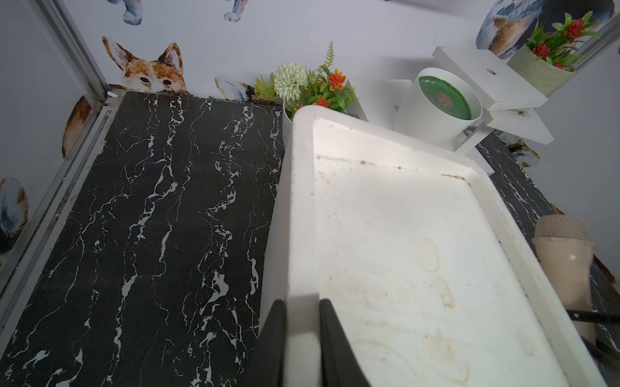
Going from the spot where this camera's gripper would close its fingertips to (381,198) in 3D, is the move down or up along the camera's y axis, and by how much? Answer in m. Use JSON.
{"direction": "up", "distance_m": 0.044}

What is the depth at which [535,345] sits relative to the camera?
142 millimetres

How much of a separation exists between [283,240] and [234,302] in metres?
0.269

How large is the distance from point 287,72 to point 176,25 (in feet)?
0.799

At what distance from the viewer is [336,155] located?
17.6cm

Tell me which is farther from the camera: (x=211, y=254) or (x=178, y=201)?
(x=178, y=201)

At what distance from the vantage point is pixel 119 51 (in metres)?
0.443

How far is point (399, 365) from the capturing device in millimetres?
119

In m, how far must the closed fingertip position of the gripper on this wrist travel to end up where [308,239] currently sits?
0.030

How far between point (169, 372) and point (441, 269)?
0.330 meters

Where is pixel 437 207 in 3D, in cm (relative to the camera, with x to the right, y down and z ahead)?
(11.4, 1.4, 18.3)

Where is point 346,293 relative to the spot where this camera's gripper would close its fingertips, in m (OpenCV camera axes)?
(0.026, 0.008, 0.034)

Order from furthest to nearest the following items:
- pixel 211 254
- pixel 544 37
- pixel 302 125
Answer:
pixel 544 37
pixel 211 254
pixel 302 125

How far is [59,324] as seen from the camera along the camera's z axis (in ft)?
0.888

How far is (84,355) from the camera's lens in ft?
0.858

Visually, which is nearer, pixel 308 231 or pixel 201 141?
pixel 308 231

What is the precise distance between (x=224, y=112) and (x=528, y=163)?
35.71 inches

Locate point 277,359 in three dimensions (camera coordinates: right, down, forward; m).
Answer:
(-0.007, 0.047, 0.064)

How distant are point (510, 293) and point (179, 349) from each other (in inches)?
14.14

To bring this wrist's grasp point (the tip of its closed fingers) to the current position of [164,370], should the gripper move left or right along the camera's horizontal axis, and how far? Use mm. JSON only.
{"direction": "left", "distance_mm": 172}

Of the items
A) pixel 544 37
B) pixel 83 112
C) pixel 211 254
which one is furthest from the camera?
pixel 544 37

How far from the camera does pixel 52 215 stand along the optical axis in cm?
34.1

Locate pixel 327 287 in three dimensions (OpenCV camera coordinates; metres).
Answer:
(0.015, 0.054, 0.128)

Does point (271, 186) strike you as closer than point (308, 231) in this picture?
No

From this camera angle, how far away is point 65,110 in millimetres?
408

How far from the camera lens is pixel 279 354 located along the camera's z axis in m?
0.066

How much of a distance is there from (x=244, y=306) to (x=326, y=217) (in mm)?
250
